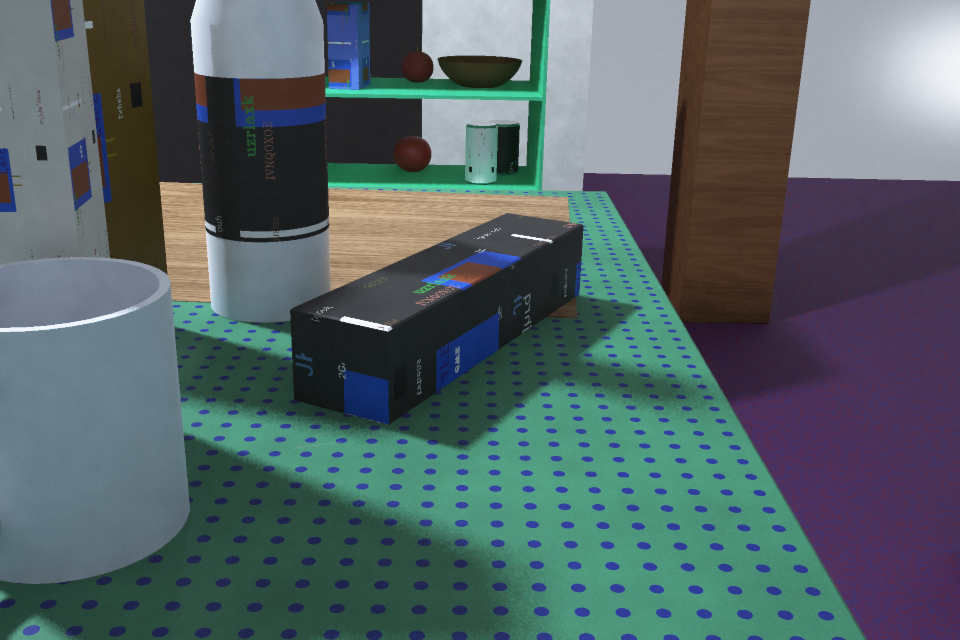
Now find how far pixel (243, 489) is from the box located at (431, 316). About 10.2 cm
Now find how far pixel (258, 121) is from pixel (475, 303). About 13.0 cm
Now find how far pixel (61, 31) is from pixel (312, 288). About 19.7 cm
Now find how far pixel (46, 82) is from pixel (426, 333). About 16.0 cm
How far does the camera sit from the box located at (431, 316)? About 39.1 cm
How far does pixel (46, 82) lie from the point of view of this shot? About 30.9 cm
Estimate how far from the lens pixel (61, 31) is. About 31.2 cm
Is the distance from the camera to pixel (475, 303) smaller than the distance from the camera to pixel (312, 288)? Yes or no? Yes
